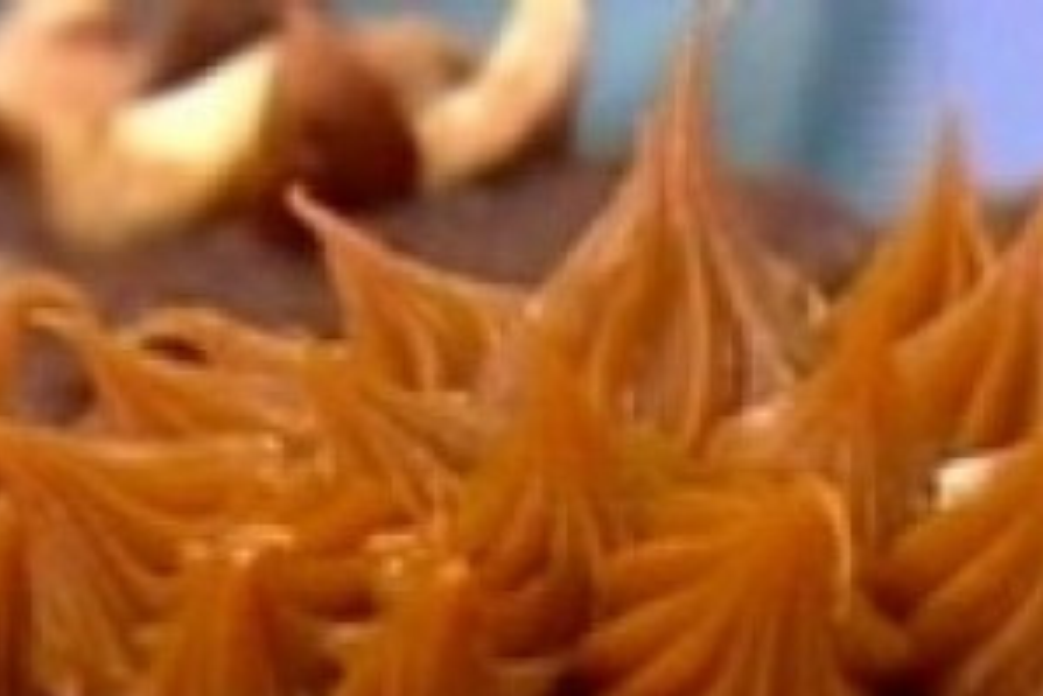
Input: Whats the length of the frosting swirl at (677, 281)
In centimetres, please.
Output: 2 centimeters
Input: How far is the frosting swirl at (677, 281) from me, looking through this camera?
[1] 65 centimeters
[2] 45 centimeters
Output: 2
